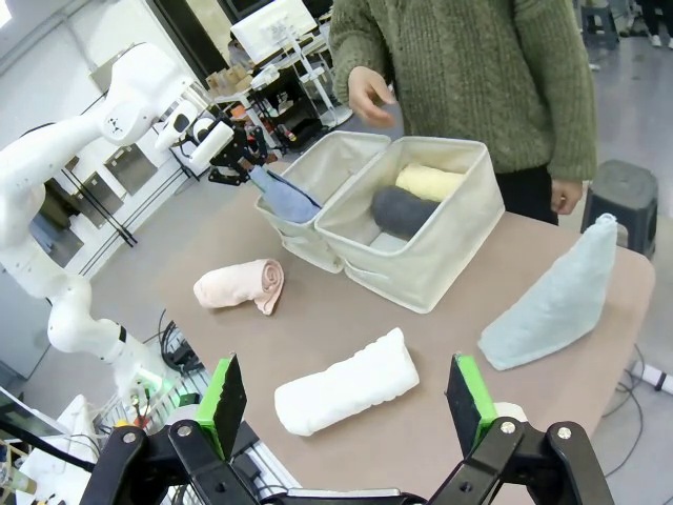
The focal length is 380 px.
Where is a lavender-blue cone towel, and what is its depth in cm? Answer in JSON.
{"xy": [284, 198], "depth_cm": 68.6}
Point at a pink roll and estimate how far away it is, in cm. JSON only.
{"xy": [242, 285], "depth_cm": 78.3}
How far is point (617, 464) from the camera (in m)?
0.91
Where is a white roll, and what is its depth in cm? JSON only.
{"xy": [347, 381], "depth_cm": 51.2}
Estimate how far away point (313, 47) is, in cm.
298.7
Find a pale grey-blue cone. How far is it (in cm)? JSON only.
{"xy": [552, 300], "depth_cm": 40.4}
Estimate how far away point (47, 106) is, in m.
3.01
